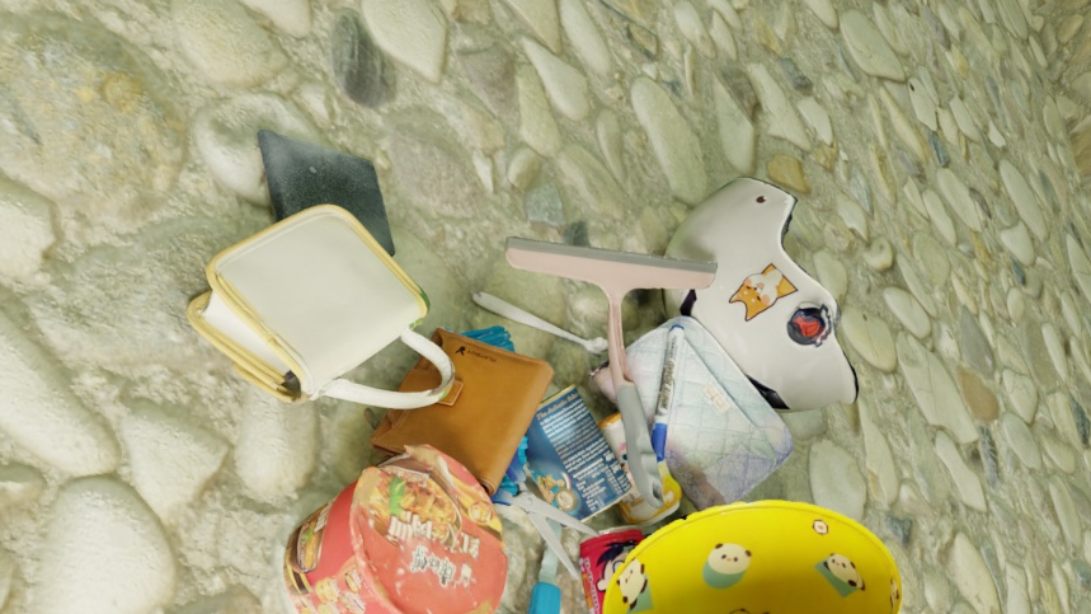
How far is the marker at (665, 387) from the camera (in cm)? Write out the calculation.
Edge pixels: (675, 325), (656, 460)
True size across the line of sight ≈ 13.0 cm
Size in pixels = √((675 − 656)² + (460 − 325)²) = 136 px
Focal length ≈ 1170 px
Distance from the camera = focal length × true size ÷ size in pixels = 1170 × 13.0 ÷ 136 = 111.8 cm
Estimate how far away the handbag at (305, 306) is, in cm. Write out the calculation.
Edge pixels: (188, 306), (427, 306)
True size across the line of sight ≈ 18.0 cm
Size in pixels = 427 − 188 = 239 px
Distance from the camera = focal length × true size ÷ size in pixels = 1170 × 18.0 ÷ 239 = 88.1 cm
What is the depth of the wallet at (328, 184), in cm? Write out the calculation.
Edge pixels: (257, 133), (394, 255)
True size across the line of sight ≈ 15.4 cm
Size in pixels = √((394 − 257)² + (255 − 133)²) = 183 px
Distance from the camera = focal length × true size ÷ size in pixels = 1170 × 15.4 ÷ 183 = 98.5 cm
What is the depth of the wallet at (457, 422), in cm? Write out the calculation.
Edge pixels: (452, 331), (390, 455)
True size across the line of sight ≈ 10.9 cm
Size in pixels = √((452 − 390)² + (455 − 331)²) = 139 px
Distance from the camera = focal length × true size ÷ size in pixels = 1170 × 10.9 ÷ 139 = 91.7 cm
